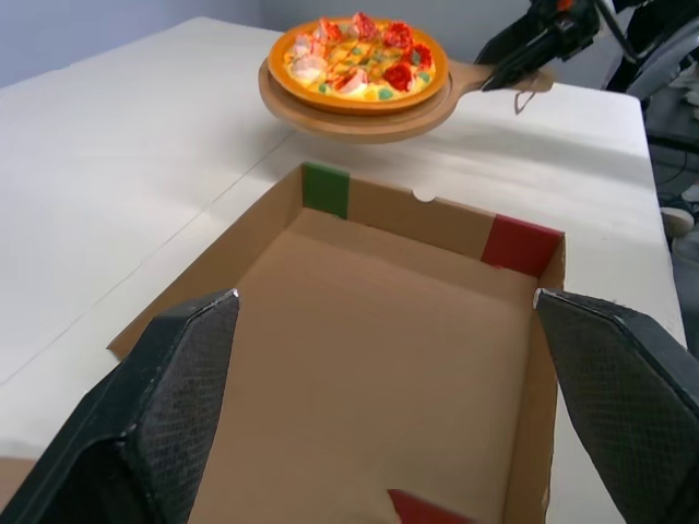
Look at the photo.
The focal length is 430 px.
The peel @ (362, 116) has a depth from the camera of 0.348 meters.
Ranking the spot at (398, 276) and the spot at (228, 215) by depth, the farther comes out as the spot at (228, 215).
Relative to the camera, the spot at (435, 282) sits at a depth of 0.322 meters.
Of the two, the spot at (471, 260) and the spot at (672, 441), the one nearest the camera is the spot at (672, 441).
